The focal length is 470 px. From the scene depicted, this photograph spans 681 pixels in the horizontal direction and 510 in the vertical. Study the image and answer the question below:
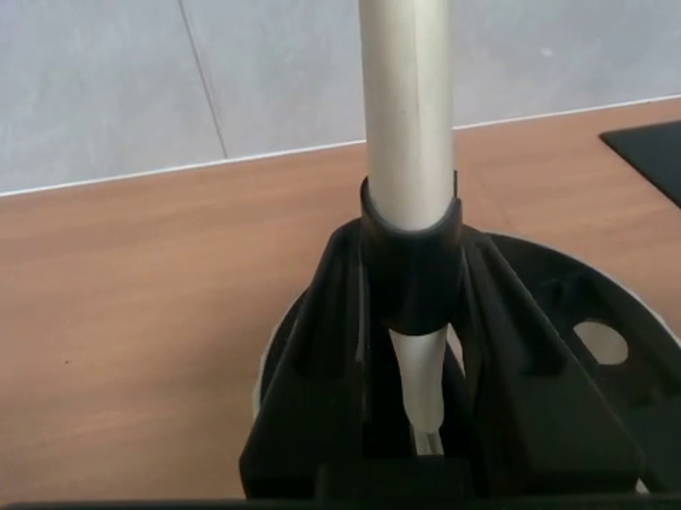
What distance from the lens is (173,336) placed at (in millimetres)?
417

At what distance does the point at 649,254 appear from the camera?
1.290ft

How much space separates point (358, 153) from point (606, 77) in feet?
1.170

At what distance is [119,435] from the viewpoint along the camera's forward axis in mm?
352

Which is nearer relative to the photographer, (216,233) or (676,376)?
(676,376)

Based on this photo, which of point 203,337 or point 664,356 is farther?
point 203,337

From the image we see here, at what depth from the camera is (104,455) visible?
0.341 metres

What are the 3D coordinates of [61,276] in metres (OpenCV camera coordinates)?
(-0.277, 0.022, 0.483)

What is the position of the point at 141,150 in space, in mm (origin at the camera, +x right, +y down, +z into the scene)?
(-253, -133, 614)

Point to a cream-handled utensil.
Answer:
(406, 85)

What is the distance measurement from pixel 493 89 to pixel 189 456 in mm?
551

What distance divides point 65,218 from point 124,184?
81 millimetres

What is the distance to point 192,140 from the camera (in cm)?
61.7

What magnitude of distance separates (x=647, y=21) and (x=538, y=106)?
16.2 centimetres

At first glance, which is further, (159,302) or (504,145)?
(504,145)

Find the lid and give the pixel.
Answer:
[590,342]

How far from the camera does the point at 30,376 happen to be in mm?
396

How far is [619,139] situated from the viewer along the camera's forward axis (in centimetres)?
52.7

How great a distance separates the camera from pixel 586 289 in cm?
17.3
